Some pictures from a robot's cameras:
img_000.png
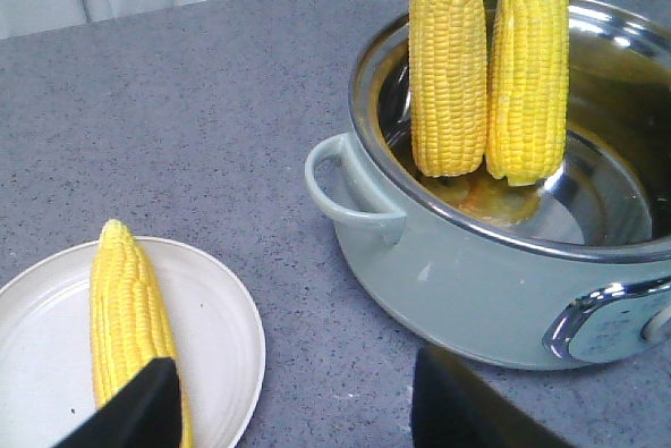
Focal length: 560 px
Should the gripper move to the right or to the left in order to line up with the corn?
left
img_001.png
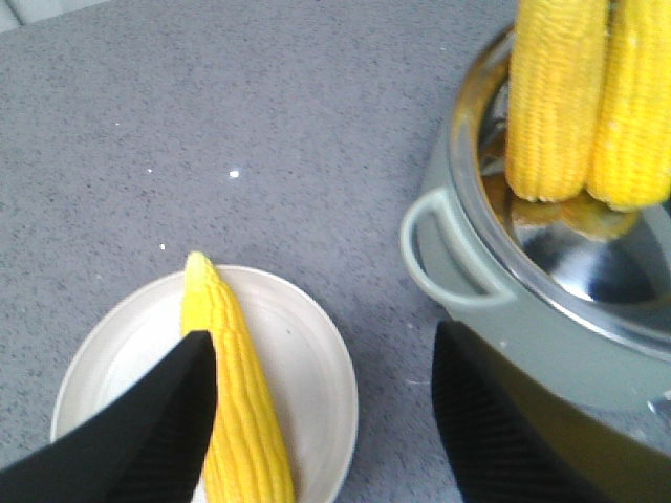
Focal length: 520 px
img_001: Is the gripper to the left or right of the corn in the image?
left
